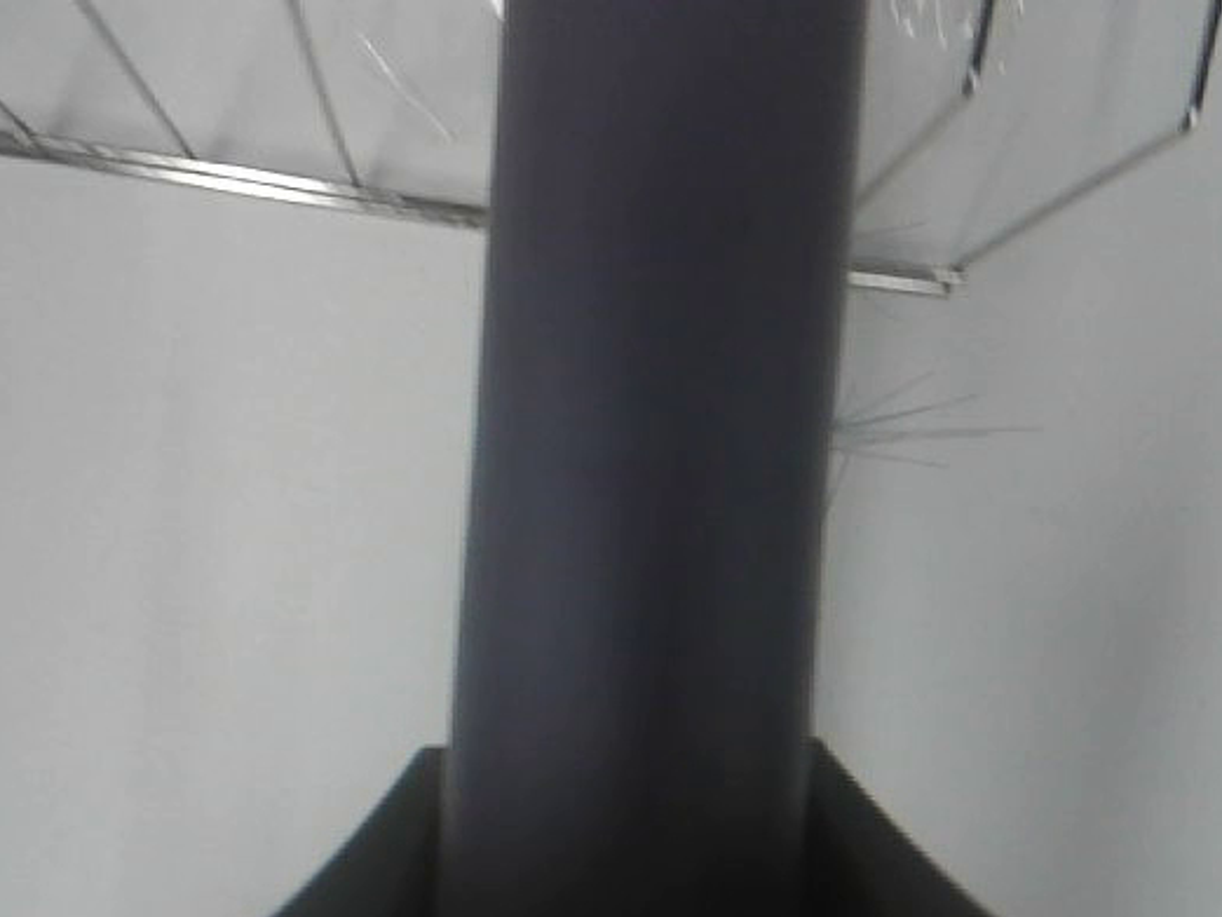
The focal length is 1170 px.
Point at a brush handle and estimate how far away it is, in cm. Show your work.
Location: (648, 519)
Opposite edges: (467, 548), (818, 575)
Apparent size = √((818 − 467)² + (575 − 548)²) = 352 px
Real size ≈ 3.0 cm
Depth = focal length × real size / apparent size = 1170 × 3.0 / 352 = 10.0 cm
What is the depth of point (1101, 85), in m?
0.305
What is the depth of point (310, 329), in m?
0.286
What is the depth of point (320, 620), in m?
0.287
